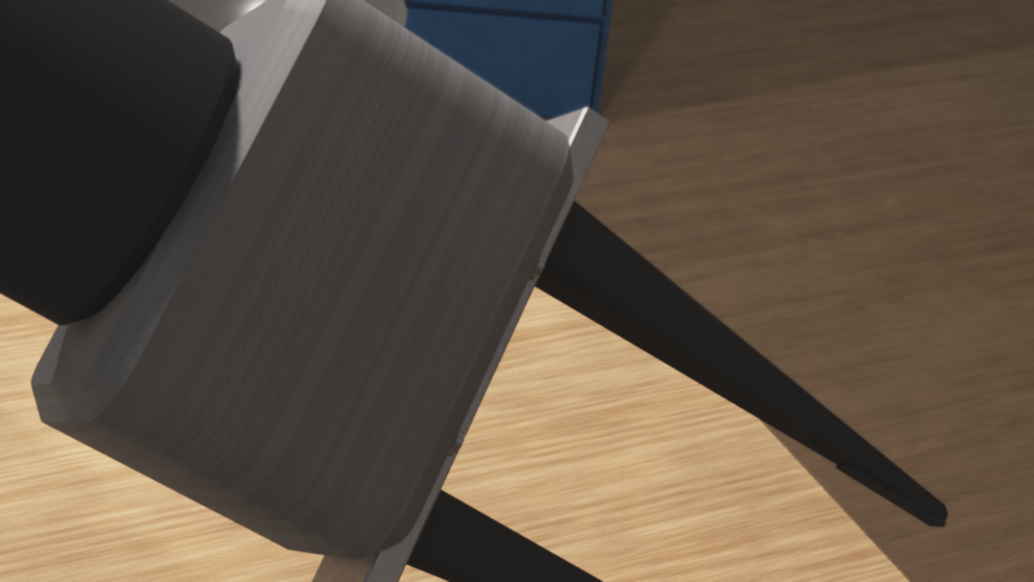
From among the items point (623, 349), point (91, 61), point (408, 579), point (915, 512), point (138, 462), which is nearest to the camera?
point (91, 61)

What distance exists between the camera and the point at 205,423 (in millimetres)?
283

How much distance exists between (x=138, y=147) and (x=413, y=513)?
74 millimetres

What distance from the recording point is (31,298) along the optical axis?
0.293 metres

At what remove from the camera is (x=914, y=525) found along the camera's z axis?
2.057 metres

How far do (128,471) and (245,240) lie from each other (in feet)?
1.074

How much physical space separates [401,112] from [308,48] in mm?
19

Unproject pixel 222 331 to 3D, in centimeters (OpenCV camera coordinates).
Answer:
(-4.6, 0.6, 28.5)

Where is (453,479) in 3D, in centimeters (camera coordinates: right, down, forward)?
(-2.1, 6.3, 60.9)

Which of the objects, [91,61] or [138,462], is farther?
[138,462]

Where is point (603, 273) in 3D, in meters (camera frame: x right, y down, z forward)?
(0.016, -0.003, 0.336)

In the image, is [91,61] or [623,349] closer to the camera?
[91,61]

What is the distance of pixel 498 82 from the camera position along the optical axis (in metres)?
2.778

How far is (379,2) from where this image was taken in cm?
84.6

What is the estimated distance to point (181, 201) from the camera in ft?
0.936

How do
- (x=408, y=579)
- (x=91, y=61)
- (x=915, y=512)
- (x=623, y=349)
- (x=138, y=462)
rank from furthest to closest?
(x=623, y=349) → (x=408, y=579) → (x=915, y=512) → (x=138, y=462) → (x=91, y=61)

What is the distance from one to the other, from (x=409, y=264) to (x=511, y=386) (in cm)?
36.0

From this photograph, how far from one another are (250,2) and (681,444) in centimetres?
35.7

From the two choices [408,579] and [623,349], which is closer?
[408,579]

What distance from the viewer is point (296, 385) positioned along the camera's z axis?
289mm

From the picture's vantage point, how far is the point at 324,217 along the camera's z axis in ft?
0.963

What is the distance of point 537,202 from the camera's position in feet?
1.022

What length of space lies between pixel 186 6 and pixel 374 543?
614 mm
